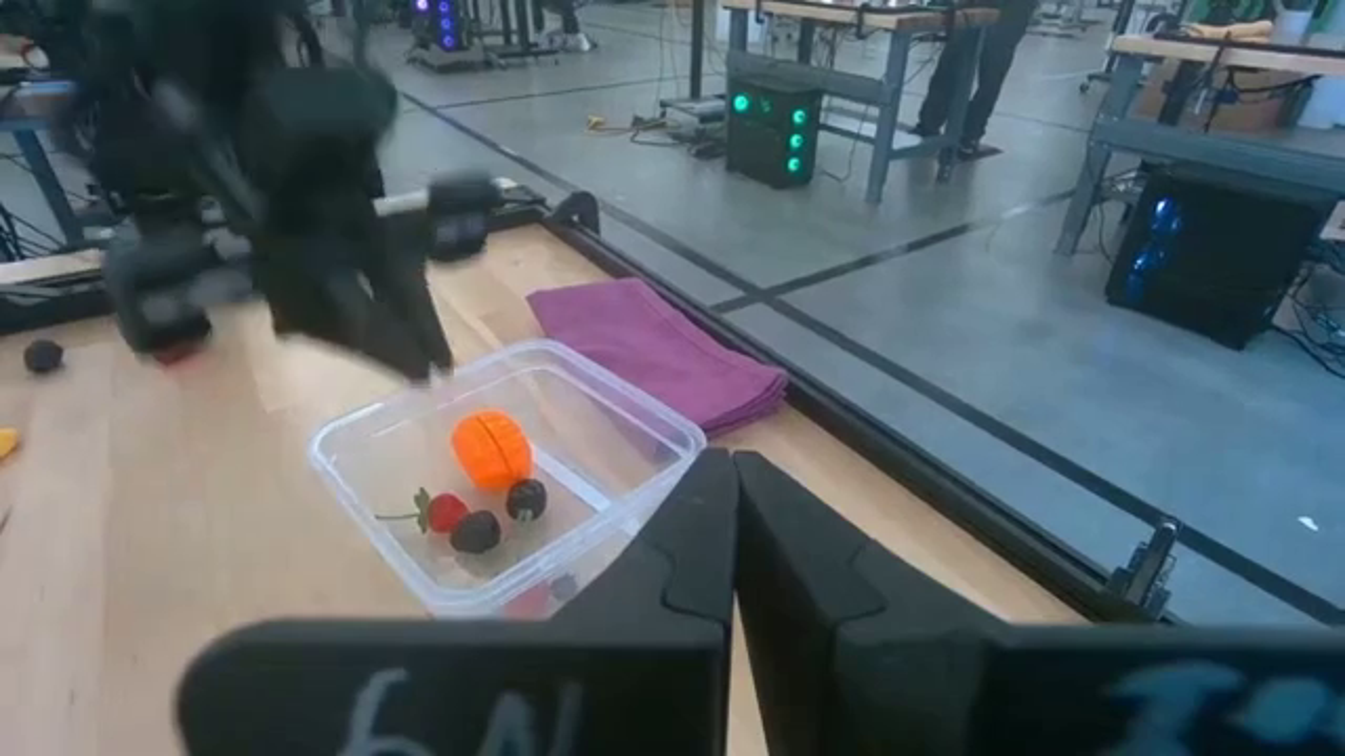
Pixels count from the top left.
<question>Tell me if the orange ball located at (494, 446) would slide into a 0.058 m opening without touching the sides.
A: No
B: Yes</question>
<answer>B</answer>
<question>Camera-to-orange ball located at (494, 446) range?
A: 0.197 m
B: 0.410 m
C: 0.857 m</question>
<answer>B</answer>
